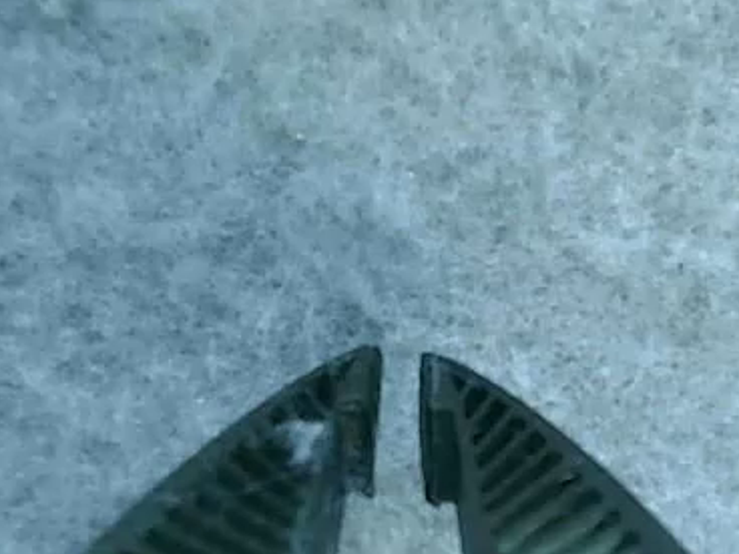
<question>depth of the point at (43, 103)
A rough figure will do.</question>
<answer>14 centimeters.</answer>
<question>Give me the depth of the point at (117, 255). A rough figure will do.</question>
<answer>14 centimeters.</answer>
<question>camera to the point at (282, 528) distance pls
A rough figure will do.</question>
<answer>10 centimeters.</answer>
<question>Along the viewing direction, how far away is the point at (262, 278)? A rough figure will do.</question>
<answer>14 centimeters.</answer>
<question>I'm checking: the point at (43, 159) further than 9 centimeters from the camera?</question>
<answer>Yep.</answer>
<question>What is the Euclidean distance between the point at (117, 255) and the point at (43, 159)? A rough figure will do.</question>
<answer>2 centimeters.</answer>
